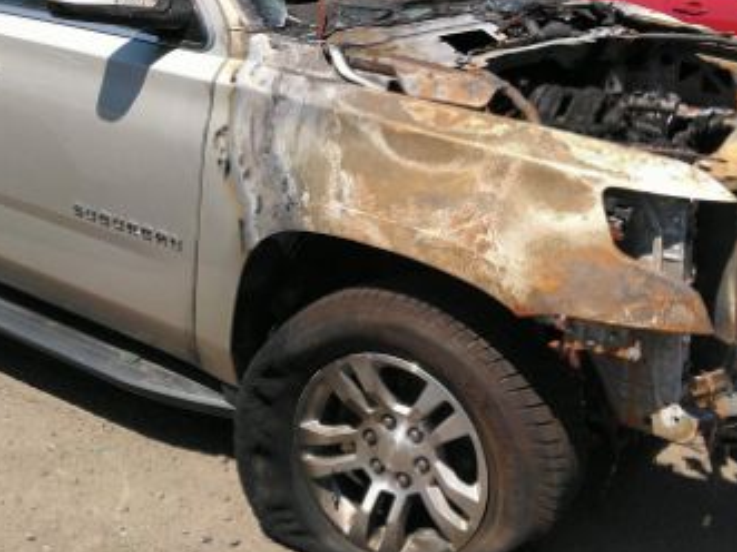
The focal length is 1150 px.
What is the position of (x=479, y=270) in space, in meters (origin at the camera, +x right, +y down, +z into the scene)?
(0.25, -0.01, 2.65)

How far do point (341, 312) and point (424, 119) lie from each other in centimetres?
54

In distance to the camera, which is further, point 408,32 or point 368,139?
point 408,32

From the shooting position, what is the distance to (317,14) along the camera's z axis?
10.8ft

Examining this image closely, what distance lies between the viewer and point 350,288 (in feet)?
10.0

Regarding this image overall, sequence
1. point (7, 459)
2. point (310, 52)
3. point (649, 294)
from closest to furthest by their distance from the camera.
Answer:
point (649, 294) < point (310, 52) < point (7, 459)

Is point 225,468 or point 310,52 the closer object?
point 310,52

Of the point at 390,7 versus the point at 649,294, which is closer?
the point at 649,294

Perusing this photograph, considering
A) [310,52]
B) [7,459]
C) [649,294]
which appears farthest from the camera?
[7,459]

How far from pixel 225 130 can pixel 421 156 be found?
59 centimetres

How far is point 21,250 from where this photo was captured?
3.69m

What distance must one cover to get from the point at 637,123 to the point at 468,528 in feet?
4.45

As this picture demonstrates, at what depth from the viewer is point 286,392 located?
311cm

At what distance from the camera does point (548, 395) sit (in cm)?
278

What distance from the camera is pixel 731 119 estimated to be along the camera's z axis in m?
3.53

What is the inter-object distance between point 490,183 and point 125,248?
48.1 inches

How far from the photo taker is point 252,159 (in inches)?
118

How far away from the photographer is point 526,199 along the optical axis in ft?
8.56

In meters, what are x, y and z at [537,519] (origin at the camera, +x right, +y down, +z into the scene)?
(0.40, 0.58, 2.80)

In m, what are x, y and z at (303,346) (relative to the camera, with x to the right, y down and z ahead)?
(-0.17, 0.18, 3.01)

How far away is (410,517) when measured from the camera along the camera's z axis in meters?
3.12

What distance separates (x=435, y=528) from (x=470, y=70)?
1.22 metres

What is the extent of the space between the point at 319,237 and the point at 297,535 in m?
0.85
